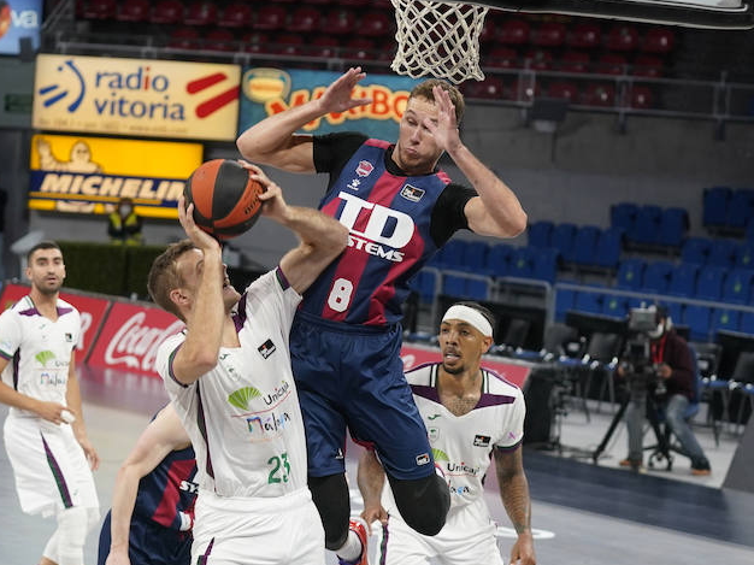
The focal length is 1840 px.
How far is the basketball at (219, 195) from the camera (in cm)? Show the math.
Opposite edges: (222, 159), (222, 240)
Real size: about 26.3 cm
Apparent size = 240 - 159 = 81 px
Distance = focal length * real size / apparent size = 1840 * 26.3 / 81 = 597.4 cm
